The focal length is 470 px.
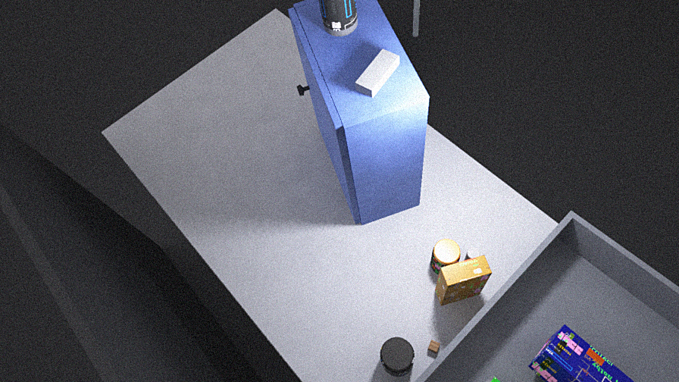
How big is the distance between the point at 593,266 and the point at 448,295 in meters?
0.359

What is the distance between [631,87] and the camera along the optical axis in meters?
2.089

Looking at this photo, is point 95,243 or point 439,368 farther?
point 95,243

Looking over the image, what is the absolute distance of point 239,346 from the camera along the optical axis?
1.765 meters

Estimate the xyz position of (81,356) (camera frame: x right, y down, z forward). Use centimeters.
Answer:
(-100.0, 64.2, 181.7)

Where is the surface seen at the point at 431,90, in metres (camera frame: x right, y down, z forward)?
(0.434, -0.473, 2.206)

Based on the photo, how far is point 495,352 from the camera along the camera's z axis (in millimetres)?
1004

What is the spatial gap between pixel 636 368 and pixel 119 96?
7.948 feet

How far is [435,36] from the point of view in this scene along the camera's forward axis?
7.729 feet

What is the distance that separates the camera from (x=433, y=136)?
1.272 metres

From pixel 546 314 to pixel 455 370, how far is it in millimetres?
235

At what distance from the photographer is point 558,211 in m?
1.866

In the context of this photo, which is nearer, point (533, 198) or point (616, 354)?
point (616, 354)

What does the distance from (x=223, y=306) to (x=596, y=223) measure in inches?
58.82

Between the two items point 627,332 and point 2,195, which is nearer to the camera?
point 2,195

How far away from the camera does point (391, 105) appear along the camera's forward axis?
2.662 ft

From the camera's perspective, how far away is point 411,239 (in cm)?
114.5
